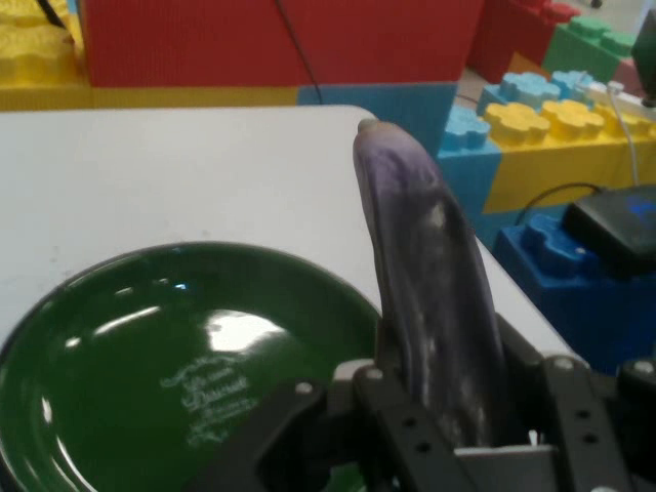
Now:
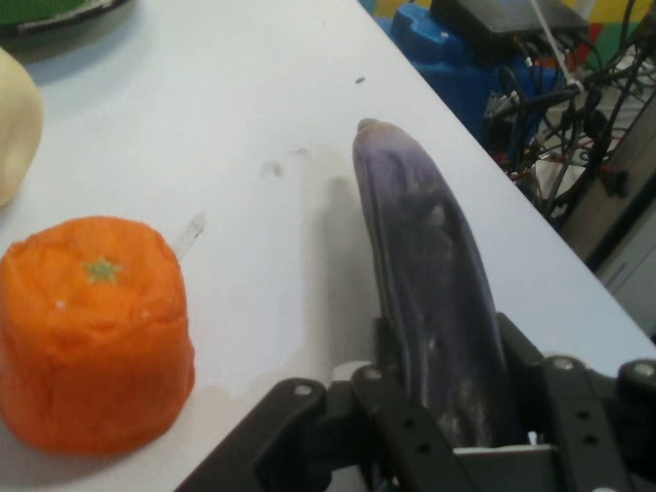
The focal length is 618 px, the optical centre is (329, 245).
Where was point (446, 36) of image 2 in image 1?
[582, 252]
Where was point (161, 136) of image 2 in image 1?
out of view
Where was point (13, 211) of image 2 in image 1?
out of view
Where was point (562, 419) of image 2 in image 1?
on the gripper
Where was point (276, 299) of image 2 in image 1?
out of view
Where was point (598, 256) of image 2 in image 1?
out of view
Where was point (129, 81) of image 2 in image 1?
out of view
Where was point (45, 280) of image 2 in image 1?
out of view
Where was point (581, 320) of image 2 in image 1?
out of view
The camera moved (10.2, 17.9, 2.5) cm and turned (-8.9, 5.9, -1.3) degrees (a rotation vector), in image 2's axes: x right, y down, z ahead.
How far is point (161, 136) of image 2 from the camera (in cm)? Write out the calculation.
Match in image 1: out of view, so can't triangulate
Estimated depth ≈ 28.9 cm
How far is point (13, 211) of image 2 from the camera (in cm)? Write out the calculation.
Match in image 1: out of view, so can't triangulate
Estimated depth ≈ 23.7 cm
